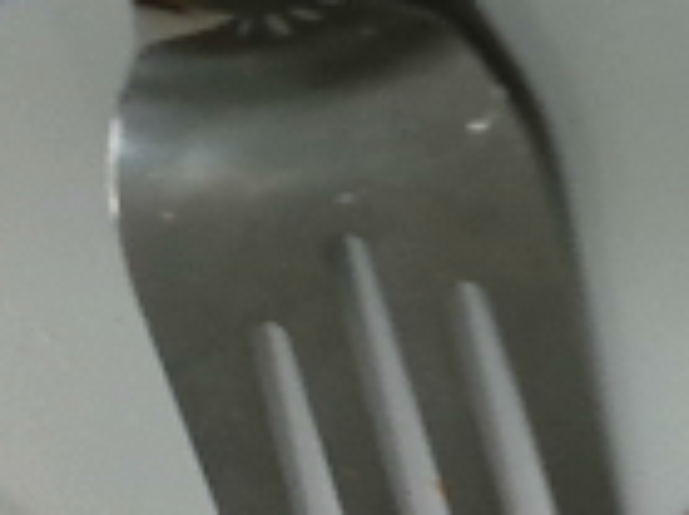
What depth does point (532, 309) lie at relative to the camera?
157 millimetres

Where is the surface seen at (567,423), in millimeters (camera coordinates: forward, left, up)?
(164, -24, -18)

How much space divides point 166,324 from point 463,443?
1.36 inches

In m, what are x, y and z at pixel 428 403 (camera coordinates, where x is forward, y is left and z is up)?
(0.164, -0.009, -0.016)

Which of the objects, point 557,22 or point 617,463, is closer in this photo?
point 557,22

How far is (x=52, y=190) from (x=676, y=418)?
0.070m

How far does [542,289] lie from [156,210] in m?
0.040

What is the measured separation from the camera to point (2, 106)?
0.150 m

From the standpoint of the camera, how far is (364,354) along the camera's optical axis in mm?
161

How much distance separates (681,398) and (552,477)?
0.017 m

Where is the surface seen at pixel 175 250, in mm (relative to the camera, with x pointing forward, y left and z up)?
(155, 17, 1)

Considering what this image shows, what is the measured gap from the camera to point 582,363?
161 millimetres

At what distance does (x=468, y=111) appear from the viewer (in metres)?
0.146

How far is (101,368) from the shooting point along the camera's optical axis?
0.164m

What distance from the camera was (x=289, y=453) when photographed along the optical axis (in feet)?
0.549

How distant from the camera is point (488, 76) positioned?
0.471 feet

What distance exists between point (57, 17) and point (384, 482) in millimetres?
61

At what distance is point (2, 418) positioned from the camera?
0.167 m

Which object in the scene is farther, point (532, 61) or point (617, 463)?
point (617, 463)
